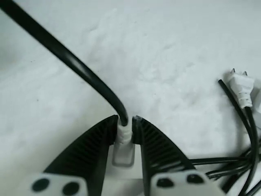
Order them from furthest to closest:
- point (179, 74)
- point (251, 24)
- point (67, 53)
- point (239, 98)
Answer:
point (251, 24) → point (179, 74) → point (239, 98) → point (67, 53)

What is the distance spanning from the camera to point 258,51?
0.222m

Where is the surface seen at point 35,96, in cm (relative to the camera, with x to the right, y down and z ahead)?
(-9.2, 0.1, 18.5)

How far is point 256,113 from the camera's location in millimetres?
167

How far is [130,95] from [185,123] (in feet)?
0.191

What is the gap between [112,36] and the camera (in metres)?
0.234

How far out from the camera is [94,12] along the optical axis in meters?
0.258

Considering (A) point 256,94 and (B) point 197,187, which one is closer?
(B) point 197,187

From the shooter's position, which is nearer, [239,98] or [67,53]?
[67,53]

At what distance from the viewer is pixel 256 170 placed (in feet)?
0.493

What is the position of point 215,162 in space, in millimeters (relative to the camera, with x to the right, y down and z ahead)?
(71, 55, 152)

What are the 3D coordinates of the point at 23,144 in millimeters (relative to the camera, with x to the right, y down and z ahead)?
(-90, 42, 158)

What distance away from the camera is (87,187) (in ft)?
0.238

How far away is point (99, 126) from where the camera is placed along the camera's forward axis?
12.0 centimetres

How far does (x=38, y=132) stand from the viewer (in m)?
0.165

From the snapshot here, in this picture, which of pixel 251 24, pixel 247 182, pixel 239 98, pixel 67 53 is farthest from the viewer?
pixel 251 24

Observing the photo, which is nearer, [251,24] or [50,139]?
[50,139]

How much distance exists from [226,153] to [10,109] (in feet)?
0.654

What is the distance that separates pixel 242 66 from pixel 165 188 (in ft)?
0.632

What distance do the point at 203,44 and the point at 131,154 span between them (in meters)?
0.169

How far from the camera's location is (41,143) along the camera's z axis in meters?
0.160

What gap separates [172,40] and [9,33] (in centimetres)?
20.3

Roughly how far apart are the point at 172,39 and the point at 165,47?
1.7 cm
